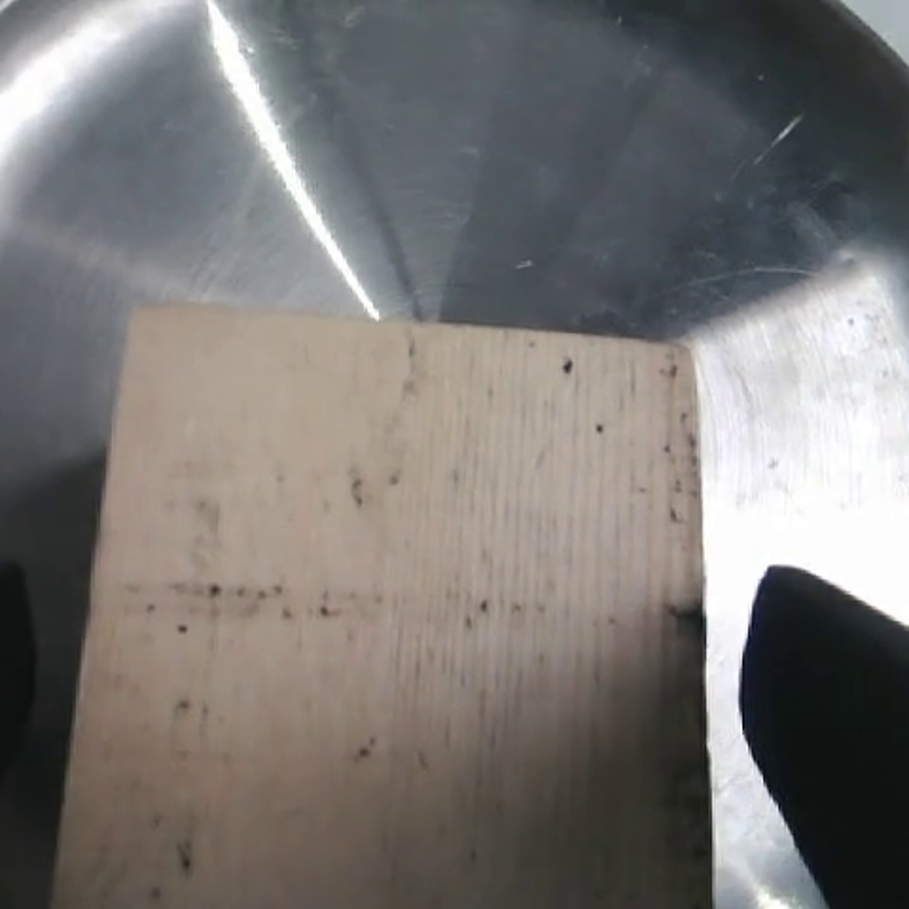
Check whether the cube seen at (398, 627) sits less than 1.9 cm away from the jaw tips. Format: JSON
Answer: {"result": true}
